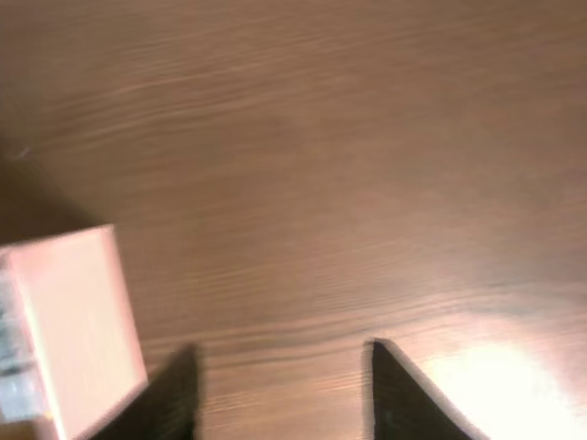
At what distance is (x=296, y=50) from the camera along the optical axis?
25.8 centimetres

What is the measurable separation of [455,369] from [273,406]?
13.0cm

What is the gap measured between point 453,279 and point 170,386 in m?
0.243

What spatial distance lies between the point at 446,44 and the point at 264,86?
4.81 inches

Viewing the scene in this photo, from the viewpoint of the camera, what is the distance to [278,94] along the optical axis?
26.0 centimetres

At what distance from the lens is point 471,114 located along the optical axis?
0.268 metres

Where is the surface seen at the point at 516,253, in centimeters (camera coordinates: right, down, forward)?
(15.2, 2.3, 27.7)

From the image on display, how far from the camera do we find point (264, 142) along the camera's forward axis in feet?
0.859

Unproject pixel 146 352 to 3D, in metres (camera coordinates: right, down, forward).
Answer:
(-0.102, 0.092, 0.270)

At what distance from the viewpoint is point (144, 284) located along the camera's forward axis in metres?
0.266

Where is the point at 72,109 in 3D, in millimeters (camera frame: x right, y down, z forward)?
(-146, -73, 253)

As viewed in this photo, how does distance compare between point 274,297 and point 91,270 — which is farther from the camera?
point 274,297

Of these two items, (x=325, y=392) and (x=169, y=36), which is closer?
(x=169, y=36)

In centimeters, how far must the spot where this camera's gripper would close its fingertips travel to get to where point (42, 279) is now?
14.7

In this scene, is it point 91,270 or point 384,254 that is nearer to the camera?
point 91,270

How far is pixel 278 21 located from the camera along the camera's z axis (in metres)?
0.256

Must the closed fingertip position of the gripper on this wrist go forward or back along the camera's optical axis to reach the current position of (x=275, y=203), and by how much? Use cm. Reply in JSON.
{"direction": "forward", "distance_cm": 17.1}

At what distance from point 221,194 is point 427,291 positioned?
0.507 ft

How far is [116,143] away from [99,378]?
0.146 meters

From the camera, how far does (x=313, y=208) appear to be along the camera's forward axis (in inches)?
10.52

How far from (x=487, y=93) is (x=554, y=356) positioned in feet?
0.617

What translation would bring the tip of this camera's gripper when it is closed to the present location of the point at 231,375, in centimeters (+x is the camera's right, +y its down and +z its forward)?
(-3.8, 7.4, 18.0)

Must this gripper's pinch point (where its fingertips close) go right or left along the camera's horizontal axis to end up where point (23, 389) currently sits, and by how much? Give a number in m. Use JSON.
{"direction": "left", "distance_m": 0.135}

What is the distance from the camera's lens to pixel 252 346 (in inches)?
10.76

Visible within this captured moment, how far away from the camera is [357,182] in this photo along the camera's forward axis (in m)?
0.267
